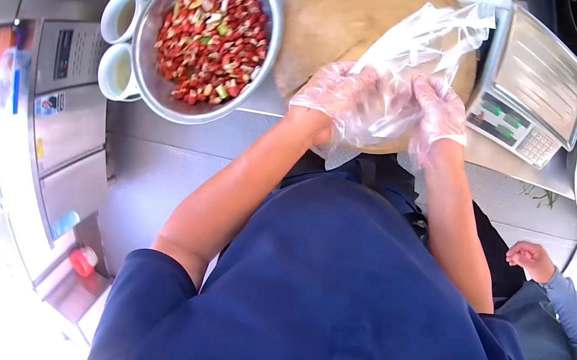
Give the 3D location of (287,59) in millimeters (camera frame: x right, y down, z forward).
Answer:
(-8, -233, 489)

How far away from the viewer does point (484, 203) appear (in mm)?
1279

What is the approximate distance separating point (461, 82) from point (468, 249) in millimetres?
328

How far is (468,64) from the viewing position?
405mm

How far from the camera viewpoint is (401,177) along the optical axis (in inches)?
22.40

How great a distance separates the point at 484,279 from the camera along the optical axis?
0.925 ft

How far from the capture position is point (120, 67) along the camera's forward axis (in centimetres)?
114.0

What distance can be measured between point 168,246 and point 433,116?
371 millimetres

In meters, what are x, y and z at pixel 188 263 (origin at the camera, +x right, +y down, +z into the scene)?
(-0.133, 0.105, 0.322)

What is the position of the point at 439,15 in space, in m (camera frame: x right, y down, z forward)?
(0.153, -0.181, 0.217)

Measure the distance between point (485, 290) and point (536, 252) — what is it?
30.1 centimetres

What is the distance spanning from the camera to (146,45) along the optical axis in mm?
560

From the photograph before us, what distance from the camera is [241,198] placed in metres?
0.33

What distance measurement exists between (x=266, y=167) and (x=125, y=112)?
1690 mm

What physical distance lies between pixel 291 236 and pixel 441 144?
8.07 inches

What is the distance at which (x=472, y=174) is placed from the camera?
1.24 m

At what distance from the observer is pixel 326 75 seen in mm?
307

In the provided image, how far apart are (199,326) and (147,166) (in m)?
1.76
